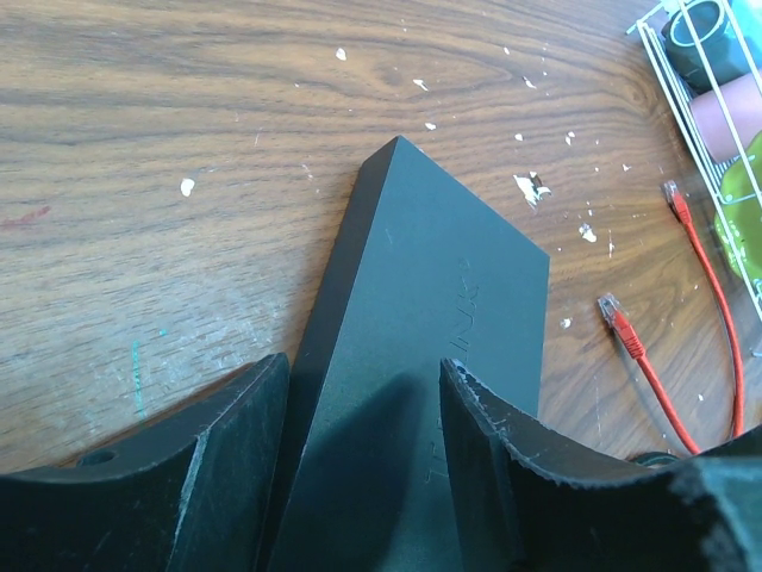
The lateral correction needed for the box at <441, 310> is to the right.
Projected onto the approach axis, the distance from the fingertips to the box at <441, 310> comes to 1.0 in.
